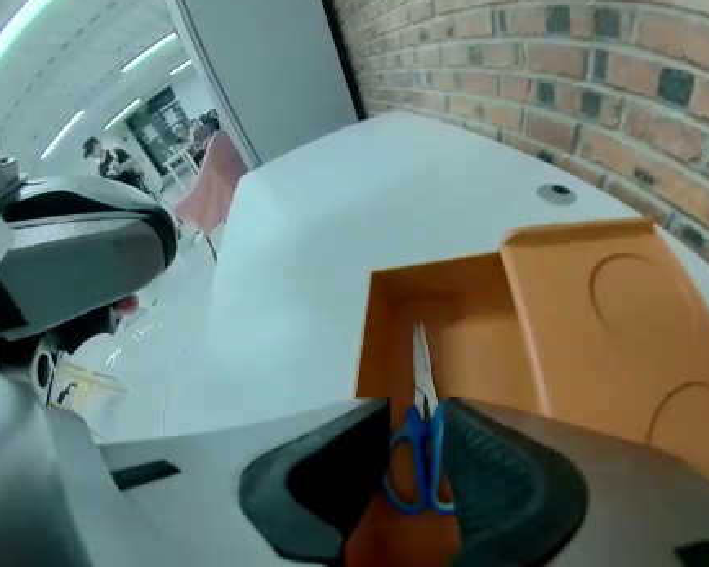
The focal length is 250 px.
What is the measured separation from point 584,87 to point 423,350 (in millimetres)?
421

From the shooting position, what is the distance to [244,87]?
32.75 inches

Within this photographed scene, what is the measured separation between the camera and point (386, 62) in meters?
0.674

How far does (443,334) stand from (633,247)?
176 mm

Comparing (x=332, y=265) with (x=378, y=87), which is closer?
(x=332, y=265)

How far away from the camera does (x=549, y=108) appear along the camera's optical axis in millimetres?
265

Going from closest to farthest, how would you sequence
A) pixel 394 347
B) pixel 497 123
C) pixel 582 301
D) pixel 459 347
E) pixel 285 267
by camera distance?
pixel 582 301, pixel 459 347, pixel 394 347, pixel 285 267, pixel 497 123

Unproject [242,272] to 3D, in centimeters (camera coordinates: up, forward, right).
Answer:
(1.7, 39.6, -18.0)

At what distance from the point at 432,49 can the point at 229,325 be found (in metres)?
0.718

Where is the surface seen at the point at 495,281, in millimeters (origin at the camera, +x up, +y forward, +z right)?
(1, 194, 124)

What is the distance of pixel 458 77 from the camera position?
42.4 cm

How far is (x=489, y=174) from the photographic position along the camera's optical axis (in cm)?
34.4

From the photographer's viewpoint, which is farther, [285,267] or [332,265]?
[285,267]

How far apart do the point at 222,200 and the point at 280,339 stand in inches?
64.76

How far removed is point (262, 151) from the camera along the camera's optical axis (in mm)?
1024

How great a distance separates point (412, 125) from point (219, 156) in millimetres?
1331

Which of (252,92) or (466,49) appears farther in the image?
(252,92)

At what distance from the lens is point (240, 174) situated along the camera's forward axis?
1.526 m

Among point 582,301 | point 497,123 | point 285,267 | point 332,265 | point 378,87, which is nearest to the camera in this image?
point 582,301

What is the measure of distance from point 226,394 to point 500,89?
0.643 metres

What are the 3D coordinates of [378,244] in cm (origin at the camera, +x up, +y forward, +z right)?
(5.1, 32.0, 3.0)

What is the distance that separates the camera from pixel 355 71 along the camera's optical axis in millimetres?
954

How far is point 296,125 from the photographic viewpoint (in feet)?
3.266
